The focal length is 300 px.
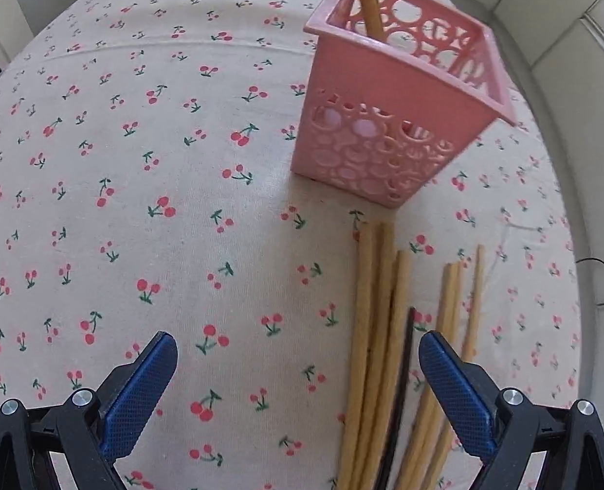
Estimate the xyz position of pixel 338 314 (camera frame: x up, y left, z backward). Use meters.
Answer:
(-0.036, -0.019, -0.152)

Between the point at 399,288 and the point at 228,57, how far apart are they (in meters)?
0.196

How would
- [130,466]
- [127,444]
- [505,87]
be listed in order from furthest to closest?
[130,466]
[505,87]
[127,444]

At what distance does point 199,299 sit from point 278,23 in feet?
0.735

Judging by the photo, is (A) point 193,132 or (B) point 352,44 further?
(A) point 193,132

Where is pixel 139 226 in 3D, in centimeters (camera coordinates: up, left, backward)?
(1.1, 8.7, -14.5)

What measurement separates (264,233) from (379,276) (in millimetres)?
66

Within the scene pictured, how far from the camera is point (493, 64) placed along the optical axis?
87 millimetres

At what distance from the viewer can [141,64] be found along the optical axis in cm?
17.3

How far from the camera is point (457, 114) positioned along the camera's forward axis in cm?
8.7

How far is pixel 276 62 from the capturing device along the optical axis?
190mm

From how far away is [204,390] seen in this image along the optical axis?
5.11 inches

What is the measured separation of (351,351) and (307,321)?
28mm

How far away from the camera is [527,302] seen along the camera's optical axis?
177 millimetres

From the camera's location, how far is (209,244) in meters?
0.149

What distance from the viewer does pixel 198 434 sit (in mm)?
123

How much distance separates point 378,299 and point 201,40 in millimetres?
228

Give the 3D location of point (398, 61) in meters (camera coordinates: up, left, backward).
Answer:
(0.056, -0.029, -0.075)

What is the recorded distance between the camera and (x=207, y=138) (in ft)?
0.541

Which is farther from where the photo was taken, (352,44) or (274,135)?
(274,135)

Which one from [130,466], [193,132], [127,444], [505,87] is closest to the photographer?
[127,444]

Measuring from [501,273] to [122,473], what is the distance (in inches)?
10.67

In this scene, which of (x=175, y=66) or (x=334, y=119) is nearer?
(x=334, y=119)
